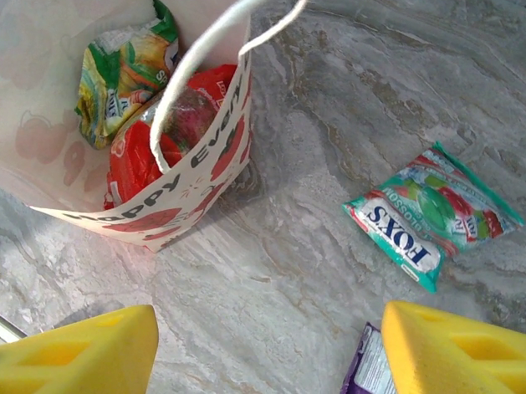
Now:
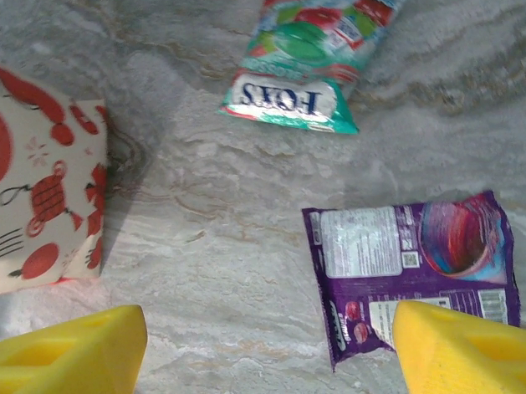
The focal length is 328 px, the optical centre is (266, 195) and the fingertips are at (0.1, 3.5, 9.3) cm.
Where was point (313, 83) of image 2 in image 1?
[428, 242]
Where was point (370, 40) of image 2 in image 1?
[479, 241]
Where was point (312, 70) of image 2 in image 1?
[429, 231]
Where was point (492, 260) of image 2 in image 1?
out of view
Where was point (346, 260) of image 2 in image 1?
[377, 379]
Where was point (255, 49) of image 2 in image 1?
[400, 188]
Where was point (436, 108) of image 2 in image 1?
[487, 310]
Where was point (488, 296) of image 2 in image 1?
out of view
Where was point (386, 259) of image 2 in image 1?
out of view
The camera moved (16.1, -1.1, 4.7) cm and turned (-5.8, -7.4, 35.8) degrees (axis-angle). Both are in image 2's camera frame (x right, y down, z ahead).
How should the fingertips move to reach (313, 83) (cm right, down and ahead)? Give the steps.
In image 1: (428, 242)
Lens distortion: small
With the camera's turn undone = (428, 242) rotated by (5.8, 7.4, -35.8) degrees = (469, 87)
Disparity in x = 469 - 313 = 156 px
Pixels from centre = 469 - 266 = 203 px
Depth = (focal length × move right - pixels from centre × move ahead) / disparity = (328 × 16.1 - 203 × 4.7) / 156 = (5280.8 - 954.1) / 156 = 4326.7 / 156 = 27.7 cm
Right of the camera = (x - centre x) × depth / focal length = (313 - 266) × 27.7 / 328 = 4.0 cm
Down from the camera = (y - centre y) × depth / focal length = (83 - 195) × 27.7 / 328 = -9.5 cm
Offset = (right, down, depth) - fingertips = (4.0, -9.5, 27.7) - (0.1, 3.5, 9.3) = (3.9, -13.0, 18.4) cm
Would closing now pinch that exact spot? no
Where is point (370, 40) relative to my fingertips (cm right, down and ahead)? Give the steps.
In image 1: (479, 241)
Lens distortion: small
With the camera's turn undone = (479, 241) rotated by (5.8, 7.4, -35.8) degrees = (520, 51)
Disparity in x = 520 - 370 = 150 px
Pixels from centre = 520 - 266 = 254 px
Depth = (focal length × move right - pixels from centre × move ahead) / disparity = (328 × 16.1 - 254 × 4.7) / 150 = (5280.8 - 1193.8) / 150 = 4087 / 150 = 27.2 cm
Right of the camera ≈ 8.8 cm
Down from the camera ≈ -13.0 cm
Offset = (right, down, depth) - fingertips = (8.8, -13.0, 27.2) - (0.1, 3.5, 9.3) = (8.7, -16.5, 17.9) cm
Would closing now pinch that exact spot? no
